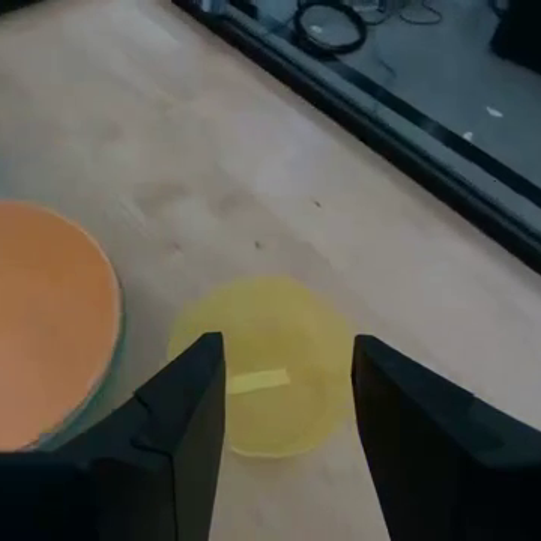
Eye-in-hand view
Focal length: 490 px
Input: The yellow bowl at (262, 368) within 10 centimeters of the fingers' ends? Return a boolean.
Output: false
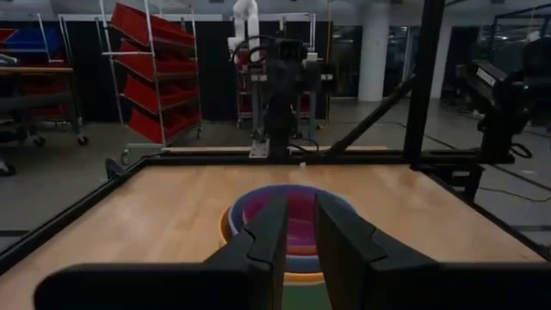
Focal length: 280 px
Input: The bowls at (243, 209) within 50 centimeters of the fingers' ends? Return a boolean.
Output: true
